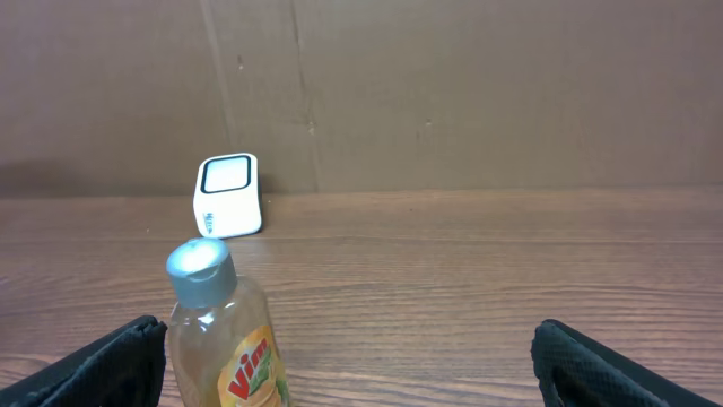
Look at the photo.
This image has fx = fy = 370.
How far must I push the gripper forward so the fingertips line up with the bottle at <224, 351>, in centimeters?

6.9

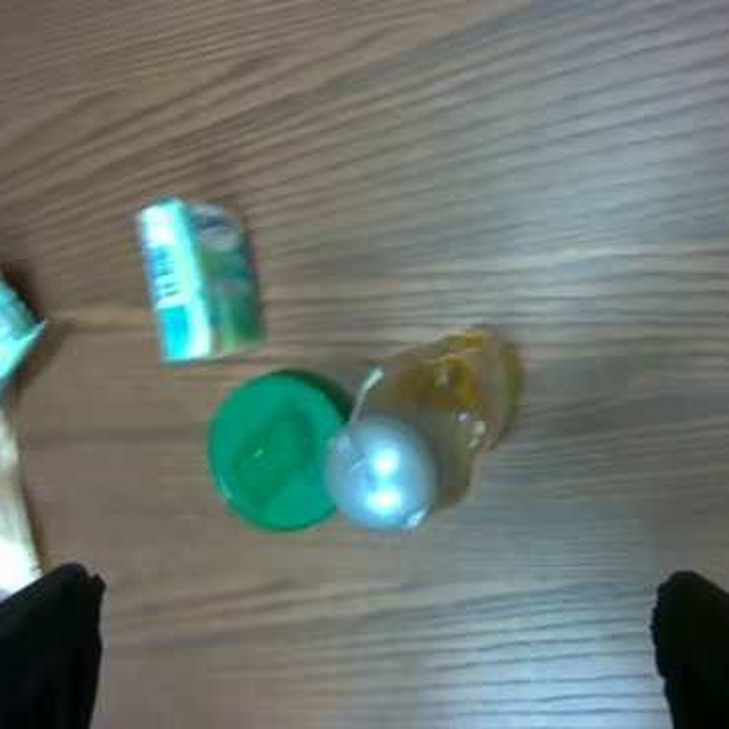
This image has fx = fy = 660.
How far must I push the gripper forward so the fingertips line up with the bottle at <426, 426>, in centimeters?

8.5

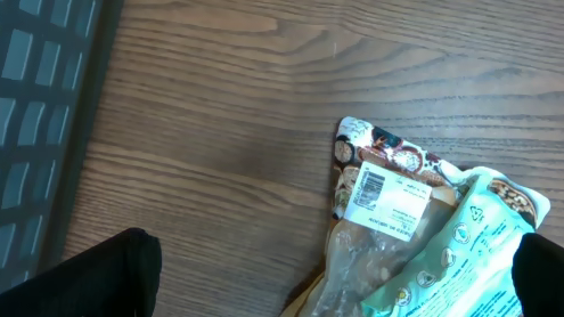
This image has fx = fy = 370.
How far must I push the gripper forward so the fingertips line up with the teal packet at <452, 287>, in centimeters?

8.4

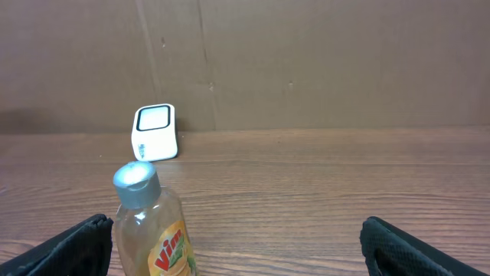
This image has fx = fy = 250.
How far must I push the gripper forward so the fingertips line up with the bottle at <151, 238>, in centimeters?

6.9

